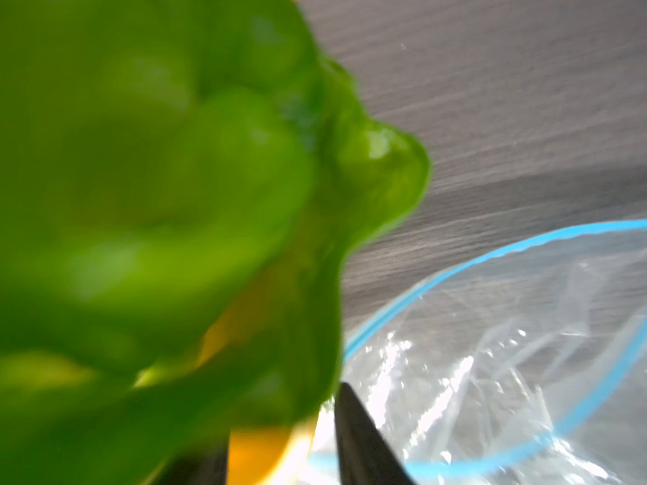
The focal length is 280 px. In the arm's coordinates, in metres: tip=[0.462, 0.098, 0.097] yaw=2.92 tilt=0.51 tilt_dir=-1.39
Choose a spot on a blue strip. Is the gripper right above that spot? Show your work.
Blue strip: pixel (467, 468)
Where the gripper would land: (318, 326)
Gap right in the picture ≈ 0.082 m
Gap up in the picture ≈ -0.067 m
Picture right, in the arm's axes = (cos(yaw), sin(yaw)) = (cos(2.92), sin(2.92)) = (-0.976, 0.220)
Picture up, in the arm's axes = (-sin(yaw), cos(yaw)) = (-0.220, -0.976)
Move = gap right · picture right + gap up · picture up = 0.082 · (-0.976, 0.220) + (-0.067) · (-0.220, -0.976) = (-0.065, 0.083) m
New position = tip + move = (0.462, 0.098) + (-0.065, 0.083) = (0.397, 0.181) m
Distance to move = √((-0.065)² + 0.083²) = 0.105 m
Lined up (within 0.02 m)? 0.105 ≥ 0.02, so no
